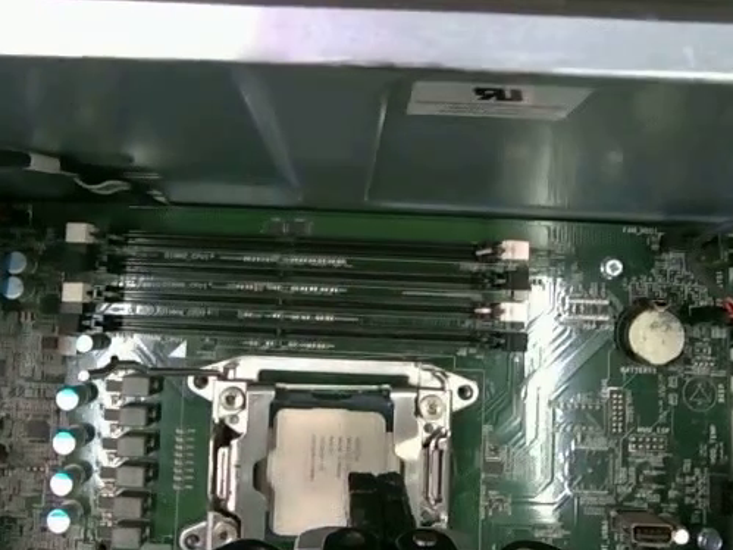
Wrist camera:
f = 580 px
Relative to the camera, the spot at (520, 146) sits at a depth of 13.2 centimeters.
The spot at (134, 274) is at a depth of 20.4 centimeters.
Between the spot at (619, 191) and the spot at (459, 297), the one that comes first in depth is the spot at (619, 191).
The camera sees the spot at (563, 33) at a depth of 6.4 centimeters.
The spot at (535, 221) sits 21.5 centimeters from the camera.
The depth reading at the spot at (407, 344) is 20.9 centimeters.
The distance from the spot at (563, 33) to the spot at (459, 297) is 14.9 centimeters.
